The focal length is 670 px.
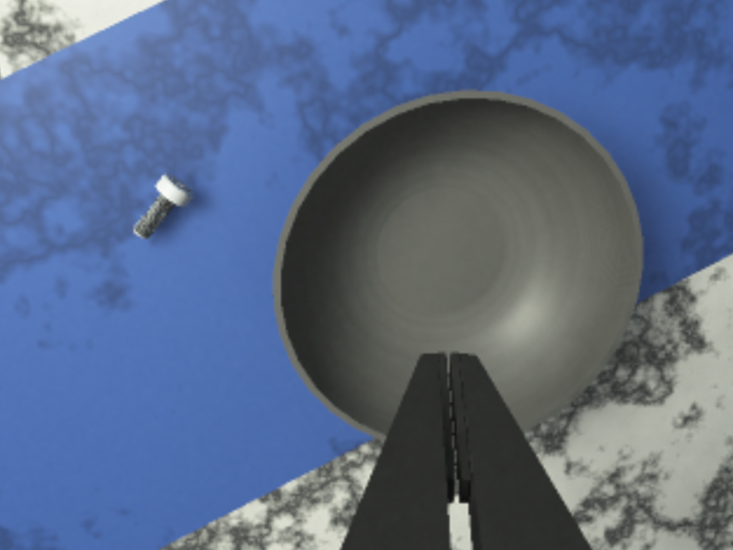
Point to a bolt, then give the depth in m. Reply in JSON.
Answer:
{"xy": [162, 204], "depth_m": 0.298}

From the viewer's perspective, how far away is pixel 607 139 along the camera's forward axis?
0.322 meters

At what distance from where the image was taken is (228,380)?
34.0cm

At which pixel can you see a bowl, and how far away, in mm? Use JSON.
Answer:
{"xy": [457, 256], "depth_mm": 329}

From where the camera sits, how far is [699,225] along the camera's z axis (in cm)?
34.3

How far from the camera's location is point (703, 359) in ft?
1.228

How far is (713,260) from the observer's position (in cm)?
35.1

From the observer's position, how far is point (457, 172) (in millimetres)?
313

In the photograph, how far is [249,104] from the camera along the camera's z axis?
0.977 feet
